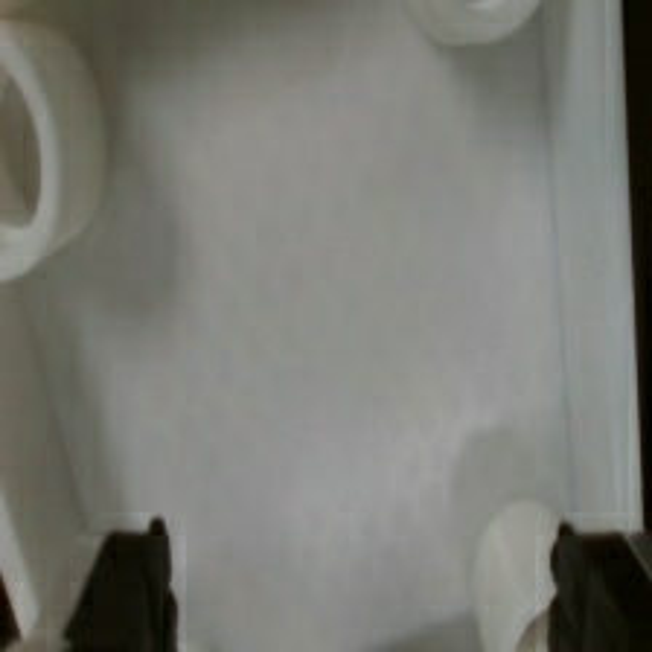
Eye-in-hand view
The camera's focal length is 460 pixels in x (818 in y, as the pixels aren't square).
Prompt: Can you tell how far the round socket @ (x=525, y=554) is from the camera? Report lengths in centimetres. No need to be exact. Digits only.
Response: 14

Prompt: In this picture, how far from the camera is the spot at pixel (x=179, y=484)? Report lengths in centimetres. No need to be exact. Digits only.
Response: 15

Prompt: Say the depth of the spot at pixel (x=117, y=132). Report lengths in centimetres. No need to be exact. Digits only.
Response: 13

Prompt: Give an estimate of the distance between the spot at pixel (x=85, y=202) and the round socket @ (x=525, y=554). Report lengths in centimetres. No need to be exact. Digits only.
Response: 14

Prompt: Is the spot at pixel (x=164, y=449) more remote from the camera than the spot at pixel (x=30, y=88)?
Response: Yes.

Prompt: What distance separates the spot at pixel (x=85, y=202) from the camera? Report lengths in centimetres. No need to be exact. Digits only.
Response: 12

